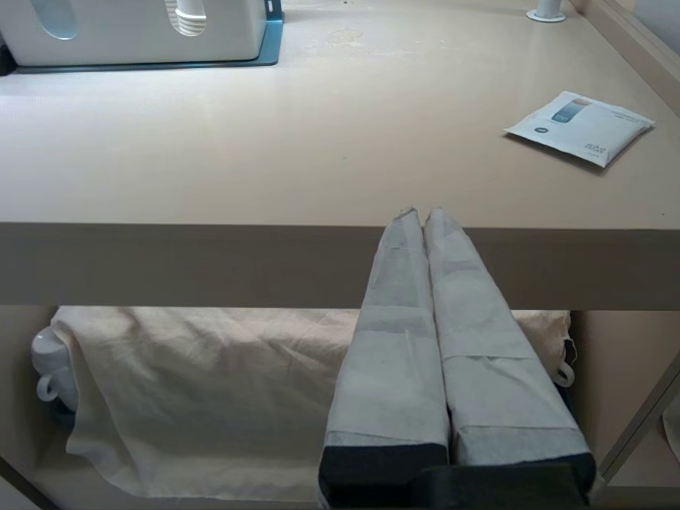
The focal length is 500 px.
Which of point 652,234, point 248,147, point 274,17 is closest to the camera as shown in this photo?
point 652,234

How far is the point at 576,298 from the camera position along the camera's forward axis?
16.35 inches

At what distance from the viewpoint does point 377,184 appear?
16.30 inches

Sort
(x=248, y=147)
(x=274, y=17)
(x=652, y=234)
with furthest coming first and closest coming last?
1. (x=274, y=17)
2. (x=248, y=147)
3. (x=652, y=234)

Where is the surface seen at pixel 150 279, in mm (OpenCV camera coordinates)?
(-157, 20, 432)

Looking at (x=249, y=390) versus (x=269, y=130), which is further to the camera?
(x=249, y=390)

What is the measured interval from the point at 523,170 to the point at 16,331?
2.271 ft

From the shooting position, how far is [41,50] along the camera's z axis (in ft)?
1.95

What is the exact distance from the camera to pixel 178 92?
555 millimetres

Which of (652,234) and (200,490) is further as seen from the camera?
(200,490)

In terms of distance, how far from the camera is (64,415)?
0.79m

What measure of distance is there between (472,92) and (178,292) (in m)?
0.36

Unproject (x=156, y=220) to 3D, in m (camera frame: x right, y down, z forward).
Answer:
(-0.138, -0.026, 0.391)

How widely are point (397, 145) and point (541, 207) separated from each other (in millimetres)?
142

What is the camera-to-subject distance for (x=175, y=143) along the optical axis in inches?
18.69

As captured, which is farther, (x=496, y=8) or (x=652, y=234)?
(x=496, y=8)

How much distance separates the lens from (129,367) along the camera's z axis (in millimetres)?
726

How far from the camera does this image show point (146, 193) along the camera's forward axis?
0.42m

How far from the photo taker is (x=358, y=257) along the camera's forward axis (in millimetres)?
395

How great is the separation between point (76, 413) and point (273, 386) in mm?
302

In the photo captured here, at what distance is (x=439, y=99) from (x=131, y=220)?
323mm

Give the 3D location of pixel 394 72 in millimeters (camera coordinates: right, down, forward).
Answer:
(64, -212, 580)

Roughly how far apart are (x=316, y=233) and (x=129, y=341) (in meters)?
0.46
